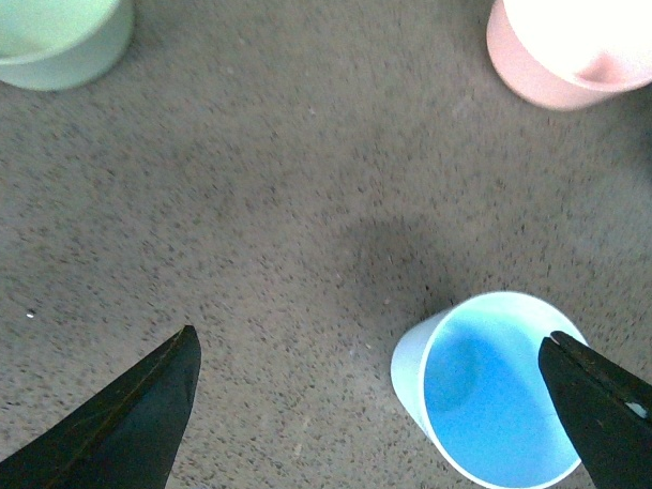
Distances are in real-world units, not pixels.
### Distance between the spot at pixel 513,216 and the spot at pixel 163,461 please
10.0 inches

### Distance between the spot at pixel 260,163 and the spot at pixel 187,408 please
7.5 inches

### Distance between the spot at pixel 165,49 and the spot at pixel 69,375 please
8.0 inches

